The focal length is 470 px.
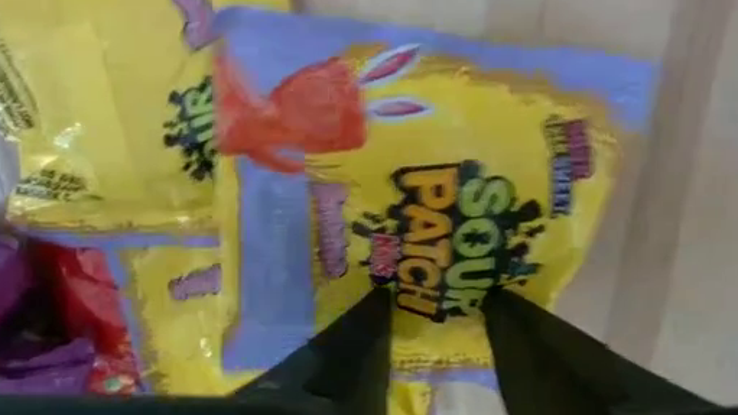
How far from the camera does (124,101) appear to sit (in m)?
0.100

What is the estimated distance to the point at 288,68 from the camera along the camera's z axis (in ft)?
0.276

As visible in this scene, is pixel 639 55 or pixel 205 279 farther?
pixel 205 279

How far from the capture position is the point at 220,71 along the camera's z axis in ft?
0.284

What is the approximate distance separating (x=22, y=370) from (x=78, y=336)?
0.050 ft

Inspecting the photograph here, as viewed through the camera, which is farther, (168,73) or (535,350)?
(168,73)

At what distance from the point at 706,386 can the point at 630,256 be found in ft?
0.128

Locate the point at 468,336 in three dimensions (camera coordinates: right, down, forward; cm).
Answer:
(2.1, 2.7, 9.5)

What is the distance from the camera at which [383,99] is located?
82 millimetres

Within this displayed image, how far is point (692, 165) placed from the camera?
8.8 centimetres

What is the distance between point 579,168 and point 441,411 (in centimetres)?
7.7

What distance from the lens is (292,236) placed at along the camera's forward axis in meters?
0.093

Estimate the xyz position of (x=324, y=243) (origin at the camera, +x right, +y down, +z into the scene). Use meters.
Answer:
(-0.009, 0.007, 0.093)

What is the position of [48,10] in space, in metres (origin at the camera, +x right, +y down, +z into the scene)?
(-0.064, -0.039, 0.099)

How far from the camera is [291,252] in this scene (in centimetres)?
9.4

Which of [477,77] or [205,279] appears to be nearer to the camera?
[477,77]

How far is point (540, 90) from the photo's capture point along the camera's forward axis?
0.080m

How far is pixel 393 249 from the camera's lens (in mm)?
91

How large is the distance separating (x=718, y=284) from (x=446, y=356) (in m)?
0.060

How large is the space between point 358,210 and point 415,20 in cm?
3.8

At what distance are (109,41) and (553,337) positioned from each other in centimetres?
10.1
